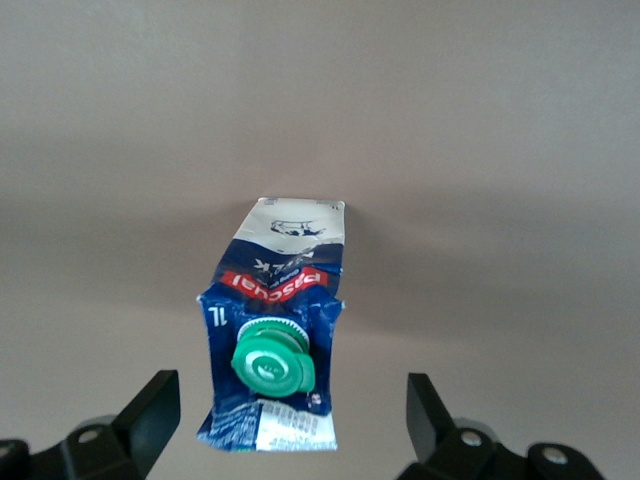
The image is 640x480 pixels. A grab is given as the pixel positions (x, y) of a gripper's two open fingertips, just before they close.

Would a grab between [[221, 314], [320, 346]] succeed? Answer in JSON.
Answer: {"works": false, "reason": "too_narrow"}

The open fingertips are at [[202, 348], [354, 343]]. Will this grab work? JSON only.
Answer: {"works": true}

